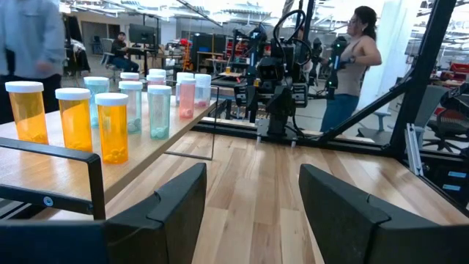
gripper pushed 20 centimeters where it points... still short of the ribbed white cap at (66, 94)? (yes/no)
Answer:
No.
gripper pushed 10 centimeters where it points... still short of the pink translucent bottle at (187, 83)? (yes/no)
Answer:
Yes.
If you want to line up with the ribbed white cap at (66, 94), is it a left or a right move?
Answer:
Left.
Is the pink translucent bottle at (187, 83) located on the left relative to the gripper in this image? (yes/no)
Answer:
Yes.
